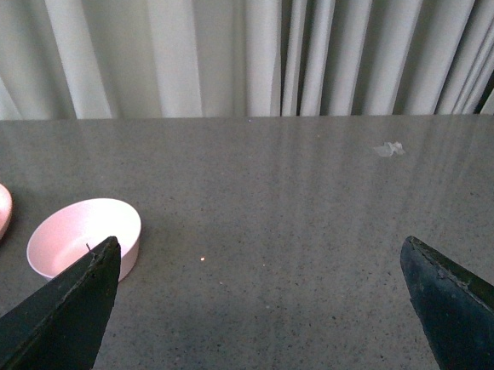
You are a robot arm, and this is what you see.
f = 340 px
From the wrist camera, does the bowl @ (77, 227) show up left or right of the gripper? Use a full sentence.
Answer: With respect to the fingers, the bowl @ (77, 227) is located on the left.
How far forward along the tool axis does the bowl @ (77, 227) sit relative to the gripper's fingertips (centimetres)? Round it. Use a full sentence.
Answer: To be level with the bowl @ (77, 227), the gripper must still advance 24 centimetres.
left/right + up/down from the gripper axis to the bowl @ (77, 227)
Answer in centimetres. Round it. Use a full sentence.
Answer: The alignment correction needed for the bowl @ (77, 227) in the end effector's frame is 20 centimetres left and 20 centimetres down.
